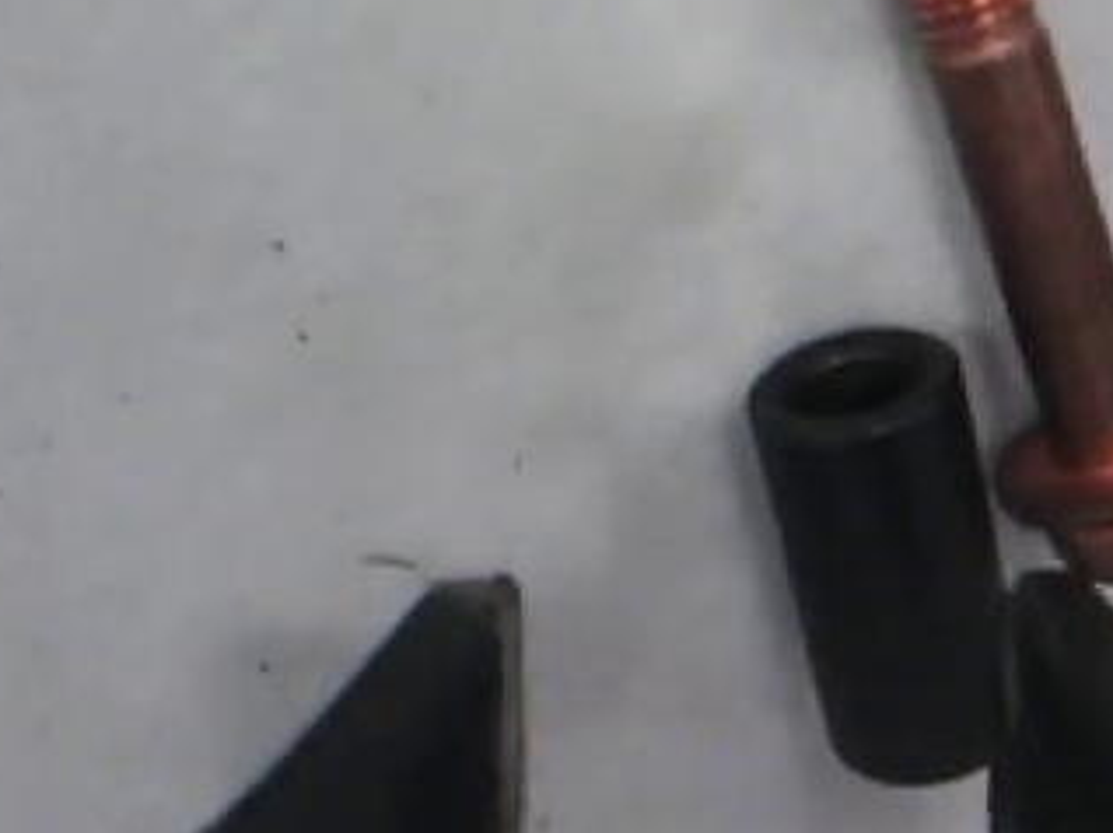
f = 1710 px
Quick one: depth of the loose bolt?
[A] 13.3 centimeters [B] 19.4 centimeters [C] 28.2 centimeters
A
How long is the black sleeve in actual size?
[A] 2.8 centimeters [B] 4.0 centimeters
B
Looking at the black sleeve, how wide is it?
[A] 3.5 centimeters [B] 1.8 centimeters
B
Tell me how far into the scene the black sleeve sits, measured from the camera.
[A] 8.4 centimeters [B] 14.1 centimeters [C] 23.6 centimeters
B
